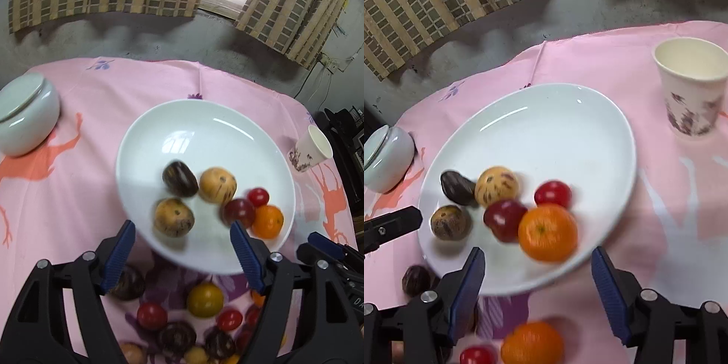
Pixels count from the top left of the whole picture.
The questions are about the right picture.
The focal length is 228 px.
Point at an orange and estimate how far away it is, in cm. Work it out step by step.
Location: (548, 232)
Edges: (518, 234), (577, 234)
Span in the image = 577 - 518 = 59 px
Actual span ≈ 4.5 cm
Distance = focal length * actual span / span in the image = 228 * 4.5 / 59 = 17.4 cm
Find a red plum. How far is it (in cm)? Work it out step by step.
Location: (504, 220)
Edges: (497, 238), (510, 200)
Span in the image = sqrt((510 - 497)^2 + (238 - 200)^2) = 40 px
Actual span ≈ 3.5 cm
Distance = focal length * actual span / span in the image = 228 * 3.5 / 40 = 19.9 cm
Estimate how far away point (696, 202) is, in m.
0.156
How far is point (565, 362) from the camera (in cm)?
14.3
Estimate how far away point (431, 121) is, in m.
0.409
